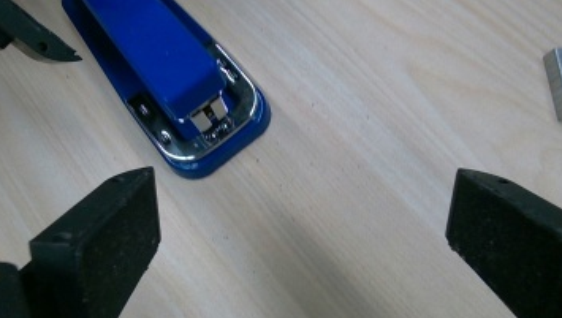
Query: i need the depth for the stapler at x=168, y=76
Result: Roughly 0.115 metres from the viewpoint.
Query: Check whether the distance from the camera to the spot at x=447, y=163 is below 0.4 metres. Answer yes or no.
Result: Yes
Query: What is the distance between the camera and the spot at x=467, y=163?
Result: Depth: 0.165 metres.
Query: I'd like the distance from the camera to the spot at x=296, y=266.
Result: The camera is 0.154 metres from the spot at x=296, y=266.
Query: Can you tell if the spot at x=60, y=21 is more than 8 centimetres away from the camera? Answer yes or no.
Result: Yes
